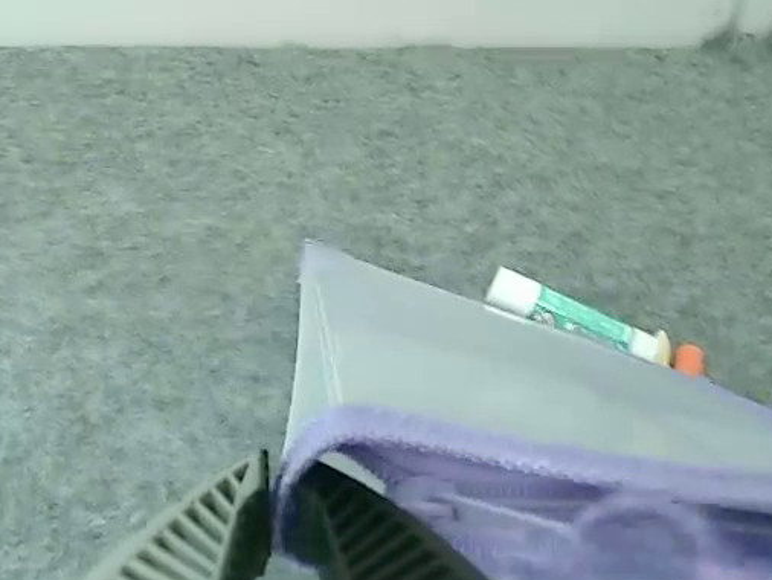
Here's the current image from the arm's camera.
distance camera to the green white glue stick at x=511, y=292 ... 12.9 in
